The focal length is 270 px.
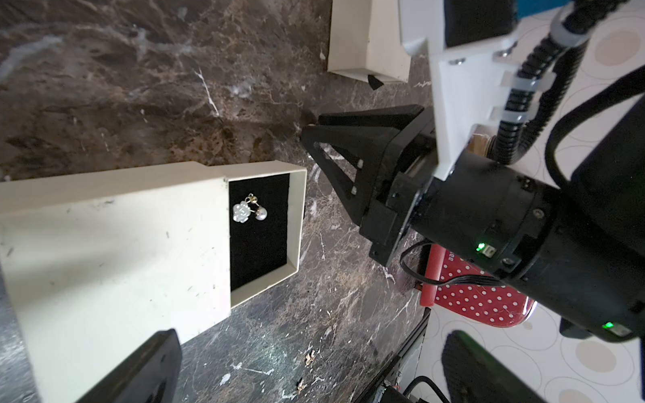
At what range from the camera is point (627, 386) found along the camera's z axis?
22.80 inches

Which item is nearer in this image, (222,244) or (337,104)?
(222,244)

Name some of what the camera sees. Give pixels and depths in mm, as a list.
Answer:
- drawer-style jewelry box (106, 251): 97 mm

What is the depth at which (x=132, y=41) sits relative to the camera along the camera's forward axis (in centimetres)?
11.6

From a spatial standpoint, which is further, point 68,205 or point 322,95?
point 322,95

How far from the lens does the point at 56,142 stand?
0.346 feet

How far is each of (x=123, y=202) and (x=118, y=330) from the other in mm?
51

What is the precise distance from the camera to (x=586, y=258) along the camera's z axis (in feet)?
0.428

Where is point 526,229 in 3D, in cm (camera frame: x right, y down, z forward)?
(10.0, 1.2, 14.0)

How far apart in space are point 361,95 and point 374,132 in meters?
0.115

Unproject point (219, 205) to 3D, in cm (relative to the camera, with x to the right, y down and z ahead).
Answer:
(-5.0, 0.2, 13.0)

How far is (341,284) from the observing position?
33.3 cm

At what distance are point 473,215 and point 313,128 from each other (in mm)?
115

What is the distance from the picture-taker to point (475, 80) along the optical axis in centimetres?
13.0

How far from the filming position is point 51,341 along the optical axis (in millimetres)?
91

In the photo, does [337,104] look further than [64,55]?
Yes

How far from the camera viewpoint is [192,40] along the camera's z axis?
136 mm

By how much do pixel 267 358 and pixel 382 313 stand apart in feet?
0.897
